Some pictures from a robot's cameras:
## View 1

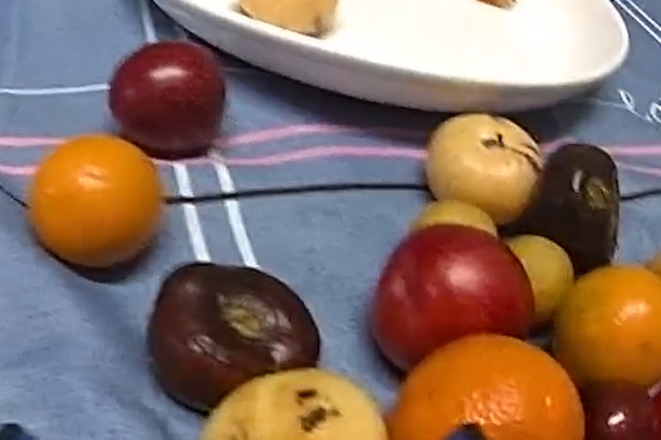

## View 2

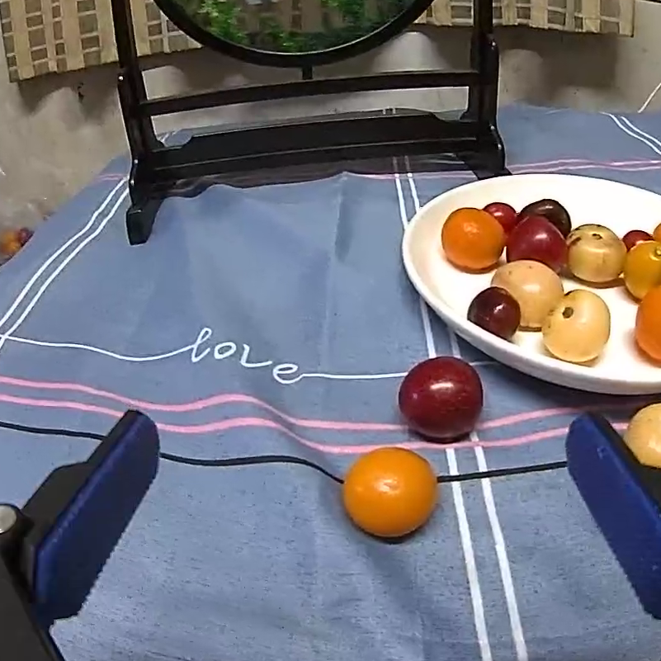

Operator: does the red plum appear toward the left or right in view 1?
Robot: left
